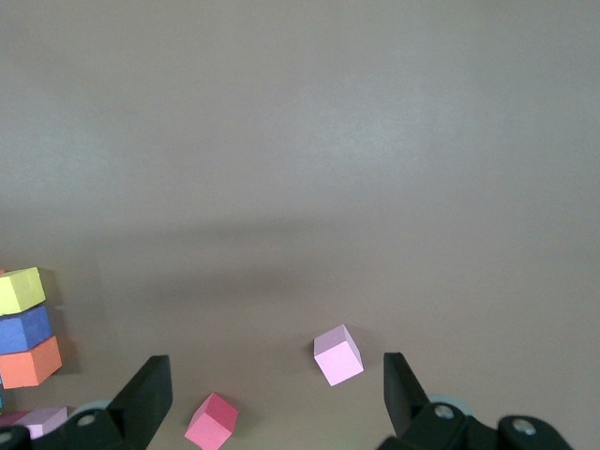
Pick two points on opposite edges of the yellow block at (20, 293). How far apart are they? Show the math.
Real size ~ 6.5 cm
Endpoints: (16, 271), (23, 310)
Size in the image = sqrt((23 - 16)**2 + (310 - 271)**2) = 40 px
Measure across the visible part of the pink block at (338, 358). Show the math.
Real size ~ 7.9 cm
Endpoints: (326, 333), (348, 377)
Size in the image = sqrt((348 - 326)**2 + (377 - 333)**2) = 49 px
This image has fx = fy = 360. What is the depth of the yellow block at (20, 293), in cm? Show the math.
Distance from the camera = focal length * real size / size in the image = 360 * 6.5 / 40 = 58.5 cm
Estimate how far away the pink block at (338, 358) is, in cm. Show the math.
Distance from the camera = focal length * real size / size in the image = 360 * 7.9 / 49 = 58.0 cm
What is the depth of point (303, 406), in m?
0.662
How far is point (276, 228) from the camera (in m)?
0.613
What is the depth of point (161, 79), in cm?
58.2
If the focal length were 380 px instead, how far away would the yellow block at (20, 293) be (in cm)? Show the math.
Distance from the camera = focal length * real size / size in the image = 380 * 6.5 / 40 = 61.8 cm
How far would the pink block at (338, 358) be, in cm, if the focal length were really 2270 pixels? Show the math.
Distance from the camera = focal length * real size / size in the image = 2270 * 7.9 / 49 = 366.0 cm
